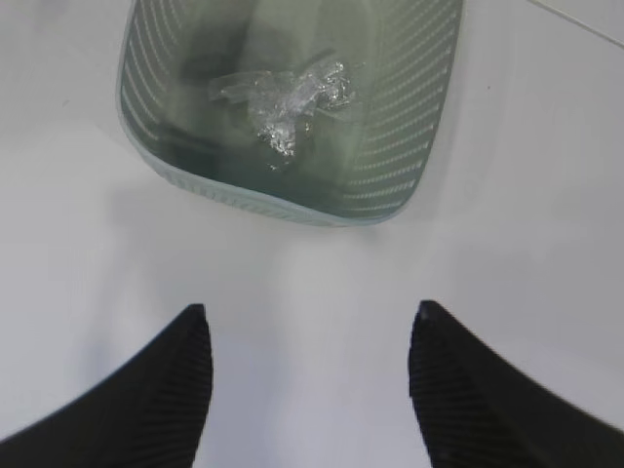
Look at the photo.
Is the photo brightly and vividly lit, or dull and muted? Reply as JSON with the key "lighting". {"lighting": "dull and muted"}
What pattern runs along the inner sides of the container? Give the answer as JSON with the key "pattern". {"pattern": "rows of parallel ridges or slats"}
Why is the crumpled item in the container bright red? It isn't red; the crumpled item is clear and see-through.
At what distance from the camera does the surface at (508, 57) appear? About 381 millimetres.
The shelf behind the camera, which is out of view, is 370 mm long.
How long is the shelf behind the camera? The shelf behind the camera is 370 mm long.
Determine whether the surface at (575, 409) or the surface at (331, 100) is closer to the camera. The surface at (575, 409) is nearer.
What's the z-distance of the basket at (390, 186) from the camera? Close to 266 millimetres.
